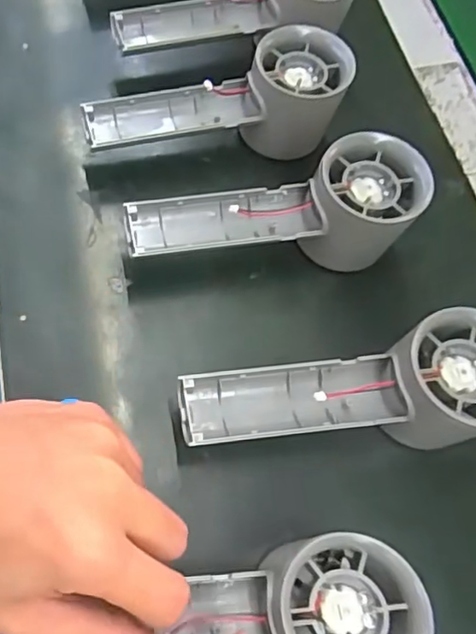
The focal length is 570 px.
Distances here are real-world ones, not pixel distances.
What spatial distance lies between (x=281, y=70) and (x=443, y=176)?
12.7 centimetres

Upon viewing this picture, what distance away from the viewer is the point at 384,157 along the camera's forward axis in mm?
333

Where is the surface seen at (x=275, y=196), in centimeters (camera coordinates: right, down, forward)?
(1.7, -6.9, 33.7)

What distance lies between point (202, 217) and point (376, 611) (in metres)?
0.207

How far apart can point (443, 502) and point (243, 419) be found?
0.114 m

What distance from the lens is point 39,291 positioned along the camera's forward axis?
308mm

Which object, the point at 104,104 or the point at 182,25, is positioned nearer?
the point at 104,104

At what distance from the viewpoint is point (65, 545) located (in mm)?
169

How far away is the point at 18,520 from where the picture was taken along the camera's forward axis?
17.1 cm

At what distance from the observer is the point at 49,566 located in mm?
169

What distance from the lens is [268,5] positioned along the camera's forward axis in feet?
1.269

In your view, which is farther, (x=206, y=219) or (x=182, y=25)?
(x=182, y=25)

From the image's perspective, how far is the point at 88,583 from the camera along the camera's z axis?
17.0 centimetres

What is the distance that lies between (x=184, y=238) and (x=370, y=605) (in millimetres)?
197

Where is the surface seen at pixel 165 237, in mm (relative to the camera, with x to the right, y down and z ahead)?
(-44, -44, 318)

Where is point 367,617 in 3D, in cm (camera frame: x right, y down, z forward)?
(4.8, 12.0, 23.8)

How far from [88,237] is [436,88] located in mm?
268

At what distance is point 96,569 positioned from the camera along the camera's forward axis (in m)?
0.168

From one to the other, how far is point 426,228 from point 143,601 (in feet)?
0.914

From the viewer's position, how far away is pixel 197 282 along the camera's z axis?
34.8cm
